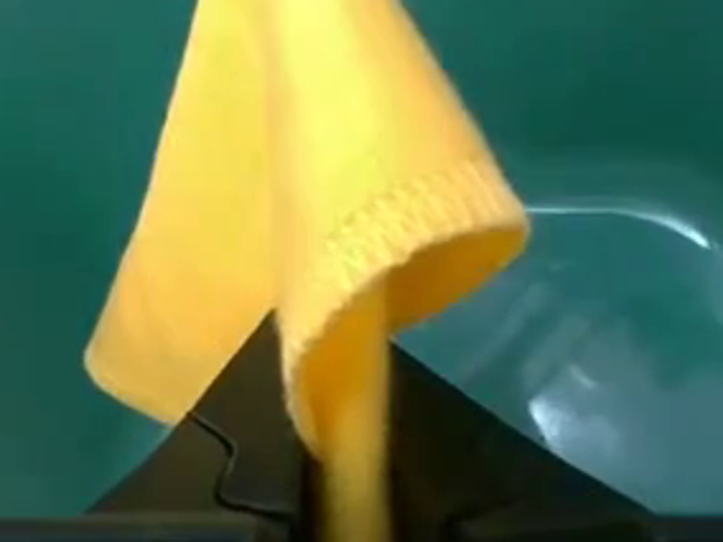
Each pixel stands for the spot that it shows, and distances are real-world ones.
The distance of the spot at (647, 49) from the spot at (561, 367) is about 2.7 in.
The distance of the spot at (596, 100) from the spot at (617, 451) is about 2.8 in.
The distance of the spot at (441, 59) from the spot at (680, 385) is about 3.2 in.
Given the spot at (680, 385) and the spot at (647, 49), the farther one from the lens is the spot at (680, 385).
In camera coordinates, the spot at (617, 451) has a depth of 7.1 in.
Seen from the camera, the spot at (372, 517) lies at a depth of 2.9 in.
The scene depth at the spot at (441, 59) is 6.6 in.
